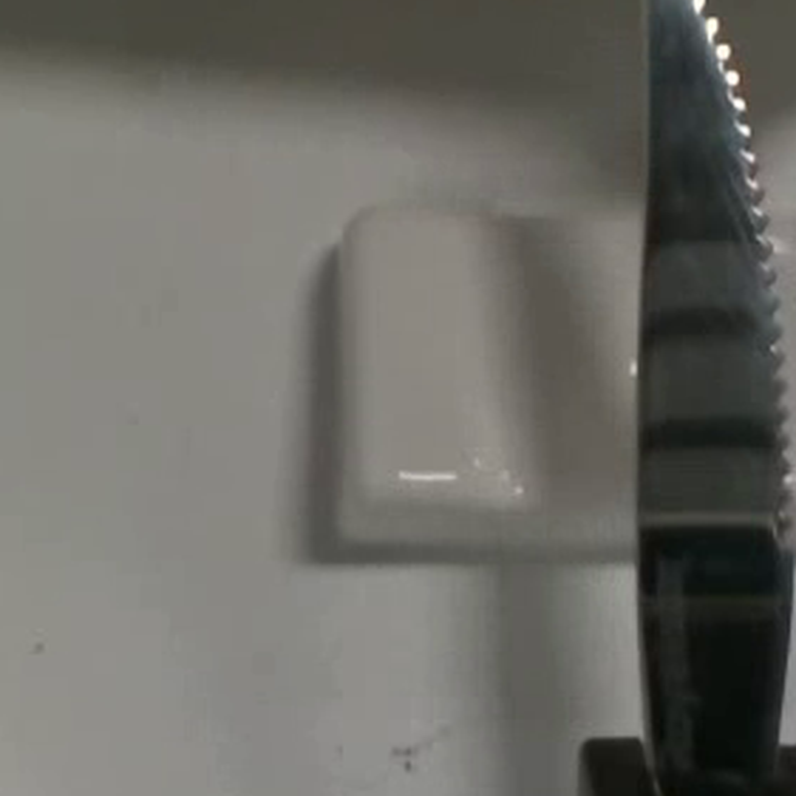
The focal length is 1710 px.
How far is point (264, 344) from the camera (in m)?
0.233
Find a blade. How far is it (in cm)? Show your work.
Pixel: (712, 364)
Edges: (638, 359), (780, 359)
Span in the image = 780 - 638 = 142 px
True span ≈ 1.4 cm
Depth = focal length · true span / span in the image = 1710 · 1.4 / 142 = 16.9 cm
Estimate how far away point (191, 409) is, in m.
0.231
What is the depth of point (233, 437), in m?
0.230
